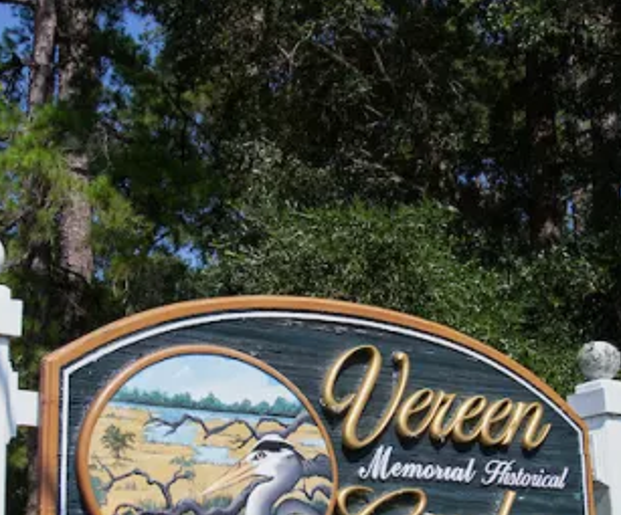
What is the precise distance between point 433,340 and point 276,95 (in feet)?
31.0

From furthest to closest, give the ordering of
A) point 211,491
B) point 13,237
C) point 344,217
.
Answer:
point 13,237 > point 344,217 > point 211,491

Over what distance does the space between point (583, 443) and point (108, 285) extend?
10.2 metres

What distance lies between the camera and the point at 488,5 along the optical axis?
12790 millimetres

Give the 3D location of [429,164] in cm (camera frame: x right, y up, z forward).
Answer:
(134, 103, 1442)

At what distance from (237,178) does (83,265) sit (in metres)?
2.13

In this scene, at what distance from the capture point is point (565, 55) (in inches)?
579

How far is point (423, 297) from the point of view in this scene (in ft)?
35.4

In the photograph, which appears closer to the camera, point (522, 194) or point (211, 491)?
point (211, 491)

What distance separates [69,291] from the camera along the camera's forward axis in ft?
47.0

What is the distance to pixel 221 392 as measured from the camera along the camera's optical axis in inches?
179

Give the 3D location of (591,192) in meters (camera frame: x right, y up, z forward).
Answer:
(3.08, 0.70, 14.10)

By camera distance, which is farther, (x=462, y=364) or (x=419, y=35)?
(x=419, y=35)

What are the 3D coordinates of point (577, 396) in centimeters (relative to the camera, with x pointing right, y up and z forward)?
(123, -65, 586)

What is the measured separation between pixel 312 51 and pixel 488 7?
237 centimetres

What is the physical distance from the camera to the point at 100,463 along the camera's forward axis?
13.8ft

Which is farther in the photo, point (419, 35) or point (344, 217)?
point (419, 35)

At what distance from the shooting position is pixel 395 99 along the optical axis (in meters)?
14.3

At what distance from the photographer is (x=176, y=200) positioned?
1468cm

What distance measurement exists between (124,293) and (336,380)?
10211mm

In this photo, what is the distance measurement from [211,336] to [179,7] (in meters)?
10.1

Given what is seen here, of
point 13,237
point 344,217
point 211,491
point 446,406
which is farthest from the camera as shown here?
point 13,237

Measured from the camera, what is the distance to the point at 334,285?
1101 centimetres
